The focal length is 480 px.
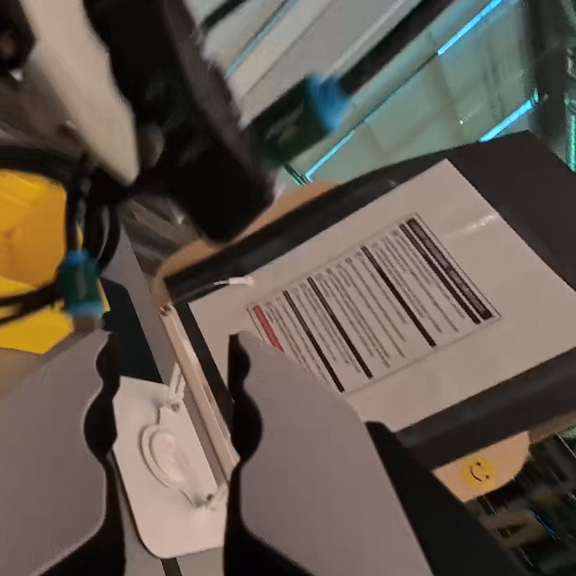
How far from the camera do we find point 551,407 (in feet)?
1.326

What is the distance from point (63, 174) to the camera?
0.219 m

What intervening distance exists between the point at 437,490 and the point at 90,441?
62 millimetres

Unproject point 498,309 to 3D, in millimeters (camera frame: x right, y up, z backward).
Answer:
(162, -25, -442)

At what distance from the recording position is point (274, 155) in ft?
0.627

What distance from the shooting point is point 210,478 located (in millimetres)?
585

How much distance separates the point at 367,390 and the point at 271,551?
373 millimetres

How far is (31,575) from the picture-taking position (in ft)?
0.178

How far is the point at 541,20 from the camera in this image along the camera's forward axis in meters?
4.722

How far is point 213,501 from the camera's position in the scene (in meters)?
0.500

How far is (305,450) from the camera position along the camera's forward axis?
0.284 feet

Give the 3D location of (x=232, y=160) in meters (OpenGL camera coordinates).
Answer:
(-0.023, 0.045, -0.189)

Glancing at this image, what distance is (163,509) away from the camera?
477mm

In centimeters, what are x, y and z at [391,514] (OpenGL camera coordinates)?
(1.6, -3.6, -7.6)
